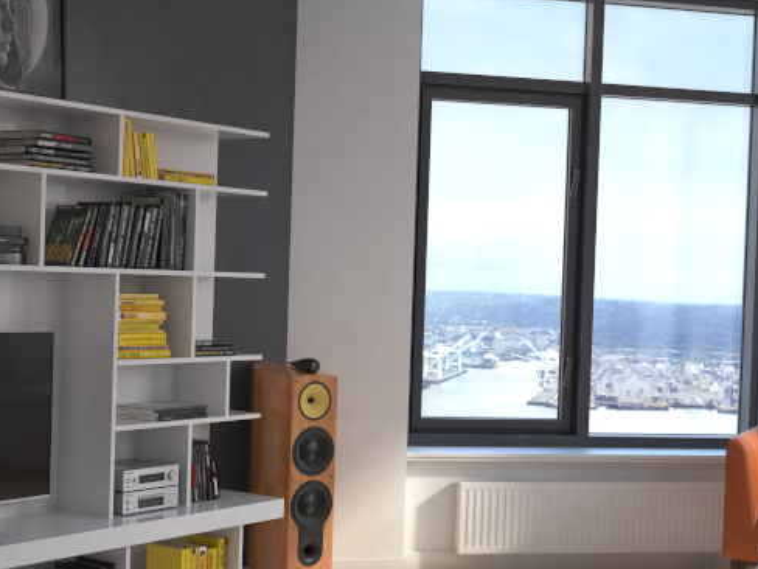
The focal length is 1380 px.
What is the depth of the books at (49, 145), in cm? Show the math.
Edge pixels: (0, 143), (91, 148)
Real size ≈ 35.5 cm
Size in the image = sqrt((91 - 0)^2 + (148 - 143)^2) = 91 px
Depth = focal length * real size / size in the image = 1380 * 35.5 / 91 = 538.4 cm
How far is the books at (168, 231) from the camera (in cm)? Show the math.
Edge pixels: (167, 192), (167, 269)
Real size ≈ 31.3 cm
Size in the image = 269 - 192 = 77 px
Depth = focal length * real size / size in the image = 1380 * 31.3 / 77 = 561.0 cm
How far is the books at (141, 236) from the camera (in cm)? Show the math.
Edge pixels: (146, 204), (139, 268)
Real size ≈ 25.6 cm
Size in the image = sqrt((146 - 139)^2 + (268 - 204)^2) = 64 px
Depth = focal length * real size / size in the image = 1380 * 25.6 / 64 = 552.0 cm
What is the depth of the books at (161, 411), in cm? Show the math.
Edge pixels: (116, 413), (206, 409)
Real size ≈ 36.7 cm
Size in the image = sqrt((206 - 116)^2 + (413 - 409)^2) = 90 px
Depth = focal length * real size / size in the image = 1380 * 36.7 / 90 = 562.7 cm
